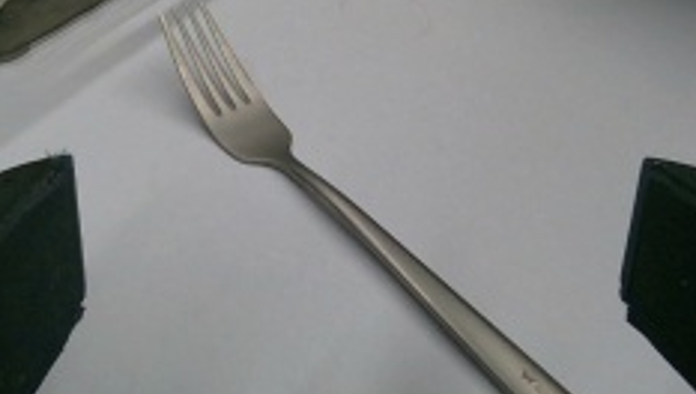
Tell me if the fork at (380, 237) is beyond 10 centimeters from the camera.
Yes.
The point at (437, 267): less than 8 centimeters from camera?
No.
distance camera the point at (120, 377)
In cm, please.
15.2 centimeters.
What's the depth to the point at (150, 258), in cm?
17.5 centimeters.
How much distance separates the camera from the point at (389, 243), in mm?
186 millimeters.
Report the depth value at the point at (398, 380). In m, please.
0.163 meters.
